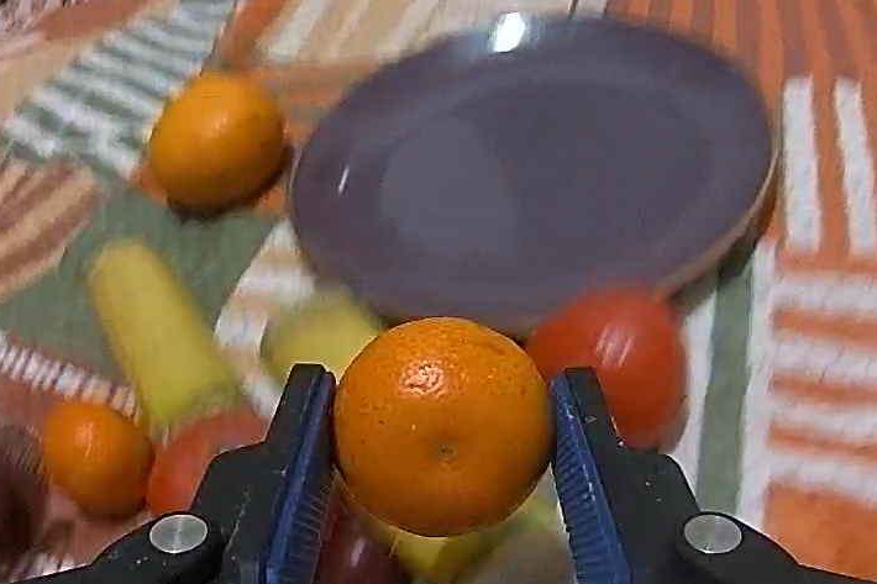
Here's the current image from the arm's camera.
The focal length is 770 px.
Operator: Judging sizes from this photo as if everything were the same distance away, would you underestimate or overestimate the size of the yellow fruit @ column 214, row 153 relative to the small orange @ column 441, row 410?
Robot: Underestimate.
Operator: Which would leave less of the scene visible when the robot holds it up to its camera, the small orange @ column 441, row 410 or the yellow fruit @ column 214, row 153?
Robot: The yellow fruit.
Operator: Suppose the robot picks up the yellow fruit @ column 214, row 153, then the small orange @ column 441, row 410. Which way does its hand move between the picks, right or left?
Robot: Right.
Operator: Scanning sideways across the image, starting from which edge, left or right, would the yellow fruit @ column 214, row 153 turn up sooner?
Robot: Left.
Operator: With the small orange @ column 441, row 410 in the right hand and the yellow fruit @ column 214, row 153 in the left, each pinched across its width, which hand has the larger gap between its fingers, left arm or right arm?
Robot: Left arm.
